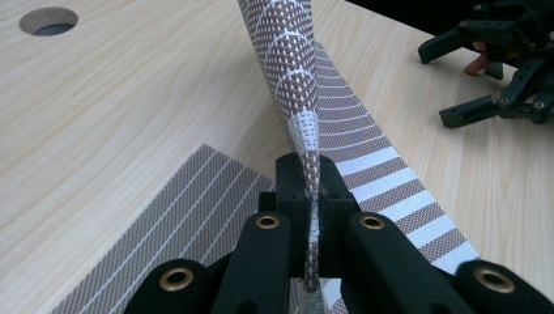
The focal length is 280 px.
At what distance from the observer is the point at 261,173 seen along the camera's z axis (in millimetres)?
216

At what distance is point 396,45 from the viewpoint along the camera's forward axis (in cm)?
33.7

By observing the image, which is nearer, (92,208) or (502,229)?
(92,208)

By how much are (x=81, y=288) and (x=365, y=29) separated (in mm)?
369

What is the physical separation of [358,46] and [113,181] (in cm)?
28.4

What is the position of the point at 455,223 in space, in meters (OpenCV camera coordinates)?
(0.136, 0.050, 0.215)

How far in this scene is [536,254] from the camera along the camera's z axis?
209 millimetres

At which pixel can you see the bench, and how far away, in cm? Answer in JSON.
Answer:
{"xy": [131, 98], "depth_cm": 24.2}

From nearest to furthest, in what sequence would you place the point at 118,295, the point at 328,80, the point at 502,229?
1. the point at 118,295
2. the point at 502,229
3. the point at 328,80

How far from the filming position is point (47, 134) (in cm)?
21.3

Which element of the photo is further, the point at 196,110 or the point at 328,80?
the point at 328,80

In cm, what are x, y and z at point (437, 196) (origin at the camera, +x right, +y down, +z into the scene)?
(12.8, 3.2, 22.5)

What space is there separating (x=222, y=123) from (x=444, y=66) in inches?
10.53

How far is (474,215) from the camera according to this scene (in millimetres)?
221

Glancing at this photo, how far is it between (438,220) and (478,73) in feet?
0.71

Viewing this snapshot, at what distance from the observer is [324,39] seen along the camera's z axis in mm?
323

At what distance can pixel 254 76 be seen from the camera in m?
0.28

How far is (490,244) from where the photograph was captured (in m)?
0.21
